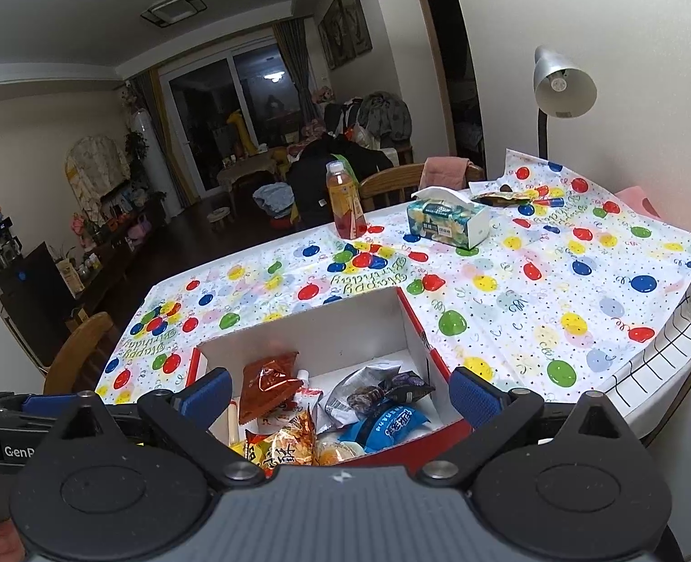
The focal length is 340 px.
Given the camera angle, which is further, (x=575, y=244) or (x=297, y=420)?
(x=575, y=244)

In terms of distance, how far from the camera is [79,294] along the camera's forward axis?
6.954 feet

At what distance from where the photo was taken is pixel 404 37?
1.857m

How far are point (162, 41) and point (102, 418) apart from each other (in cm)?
533.2

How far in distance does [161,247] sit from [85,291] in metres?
1.307

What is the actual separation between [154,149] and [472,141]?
420.2cm

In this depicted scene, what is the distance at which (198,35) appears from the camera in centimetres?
346.8

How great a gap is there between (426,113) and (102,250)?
10.278 ft

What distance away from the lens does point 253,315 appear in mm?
629

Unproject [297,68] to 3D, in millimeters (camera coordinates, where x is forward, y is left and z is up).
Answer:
(4231, 686, 3106)

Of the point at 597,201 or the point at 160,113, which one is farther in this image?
the point at 160,113

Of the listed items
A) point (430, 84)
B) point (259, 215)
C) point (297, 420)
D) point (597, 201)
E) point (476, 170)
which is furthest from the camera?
point (259, 215)

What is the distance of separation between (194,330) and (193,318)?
0.153ft

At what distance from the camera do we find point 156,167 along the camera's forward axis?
4.134m

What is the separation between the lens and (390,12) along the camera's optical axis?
5.746 feet

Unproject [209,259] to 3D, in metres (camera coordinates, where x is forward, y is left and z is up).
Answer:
(2.745, 1.164, 0.185)

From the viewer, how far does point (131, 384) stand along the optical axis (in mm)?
526

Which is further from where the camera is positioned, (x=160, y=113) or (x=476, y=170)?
(x=160, y=113)

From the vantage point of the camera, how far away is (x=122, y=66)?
3.367 metres

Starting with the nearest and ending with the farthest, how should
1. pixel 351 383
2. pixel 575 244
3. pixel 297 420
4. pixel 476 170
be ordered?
pixel 297 420
pixel 351 383
pixel 575 244
pixel 476 170

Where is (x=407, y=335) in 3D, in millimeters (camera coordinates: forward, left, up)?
(440, -82, -71)

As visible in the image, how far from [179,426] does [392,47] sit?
2.467 meters

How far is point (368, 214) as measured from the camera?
90.3cm
